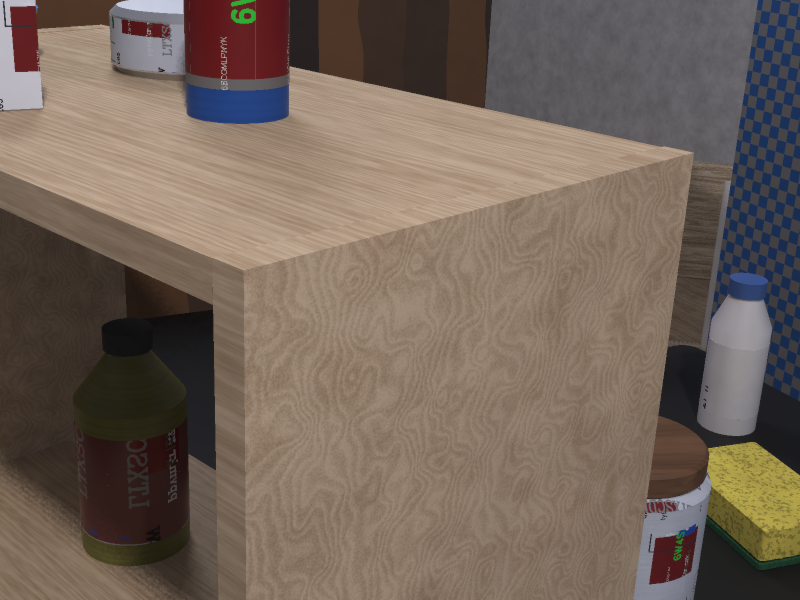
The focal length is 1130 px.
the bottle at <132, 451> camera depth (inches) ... 26.6
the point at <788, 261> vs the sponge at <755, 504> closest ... sponge at <755, 504>
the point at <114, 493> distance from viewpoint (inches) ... 27.0
